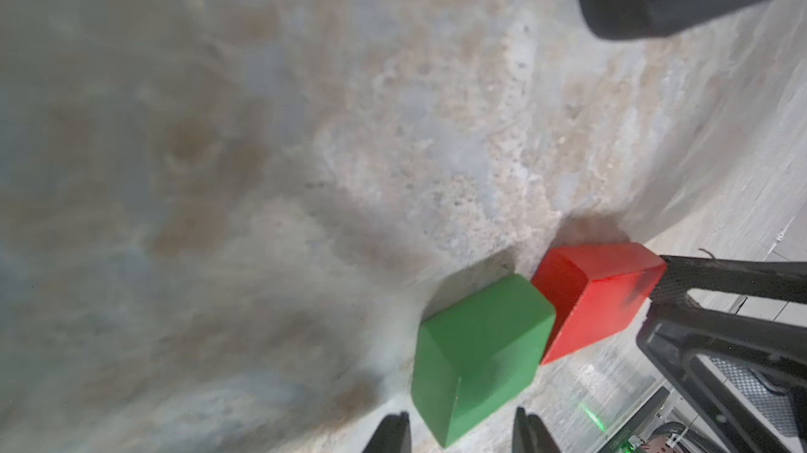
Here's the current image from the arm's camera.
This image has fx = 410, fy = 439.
the green block camera range (centimeters): 8.8
the green block offset left or right of the fingertips (centimeters; use signs: + is right): 0.4
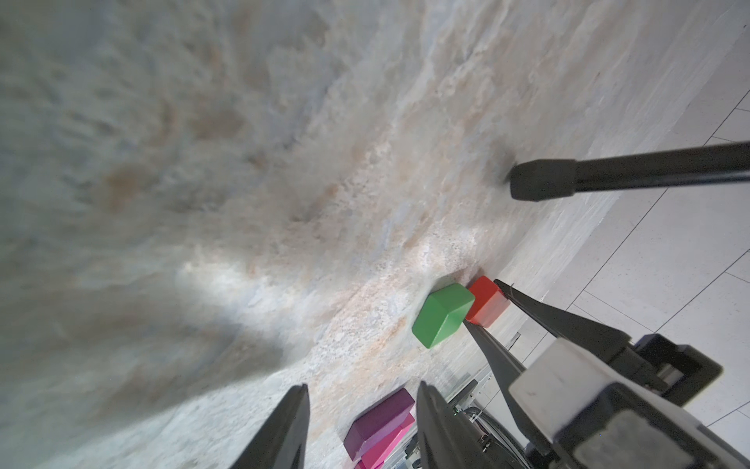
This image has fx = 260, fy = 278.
the green block camera range (centimeters): 14.2
the green block offset left or right of the fingertips (centimeters; use signs: + is right): 4.4
